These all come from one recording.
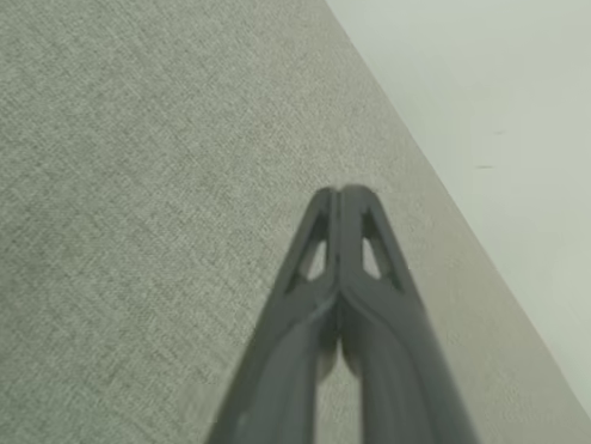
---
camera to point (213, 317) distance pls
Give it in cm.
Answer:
20.5
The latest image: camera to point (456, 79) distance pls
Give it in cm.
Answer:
60.0
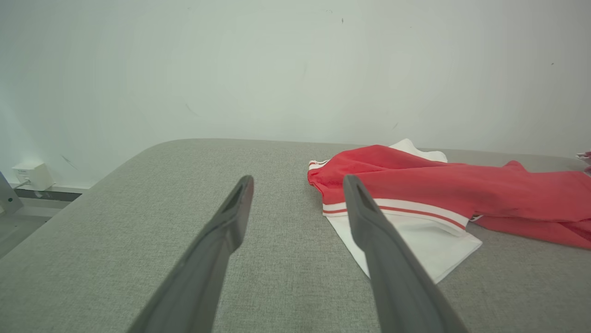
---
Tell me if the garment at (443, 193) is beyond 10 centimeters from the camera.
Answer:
Yes.
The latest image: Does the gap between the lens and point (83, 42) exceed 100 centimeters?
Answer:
No.
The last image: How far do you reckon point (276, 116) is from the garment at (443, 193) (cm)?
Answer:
47.2
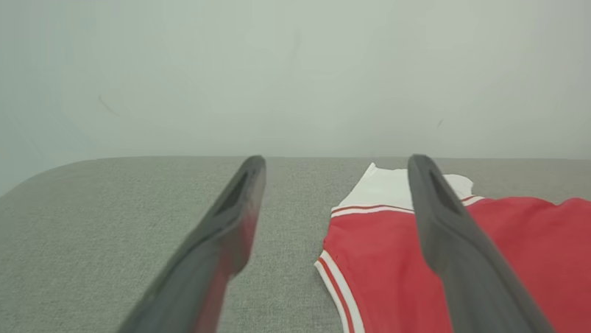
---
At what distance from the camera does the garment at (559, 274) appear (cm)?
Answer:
27.5
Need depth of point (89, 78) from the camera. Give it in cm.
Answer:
60.8
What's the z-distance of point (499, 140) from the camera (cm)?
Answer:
65.3
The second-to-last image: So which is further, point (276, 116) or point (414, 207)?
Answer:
point (276, 116)
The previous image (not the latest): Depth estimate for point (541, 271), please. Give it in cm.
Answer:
21.2
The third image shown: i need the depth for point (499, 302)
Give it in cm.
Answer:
6.2
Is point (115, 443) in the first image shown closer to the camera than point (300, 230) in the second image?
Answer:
Yes.
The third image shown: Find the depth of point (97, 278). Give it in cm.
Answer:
29.9
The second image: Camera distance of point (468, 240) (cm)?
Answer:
23.7
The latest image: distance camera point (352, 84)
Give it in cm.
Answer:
60.7
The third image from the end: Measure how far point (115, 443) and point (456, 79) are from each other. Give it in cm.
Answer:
52.9
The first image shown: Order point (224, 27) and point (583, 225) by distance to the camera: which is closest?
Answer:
point (224, 27)
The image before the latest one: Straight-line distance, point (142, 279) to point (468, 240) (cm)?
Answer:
33.2
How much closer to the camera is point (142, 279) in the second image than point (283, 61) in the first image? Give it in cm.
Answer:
10.3
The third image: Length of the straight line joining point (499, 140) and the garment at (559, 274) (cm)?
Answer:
44.0
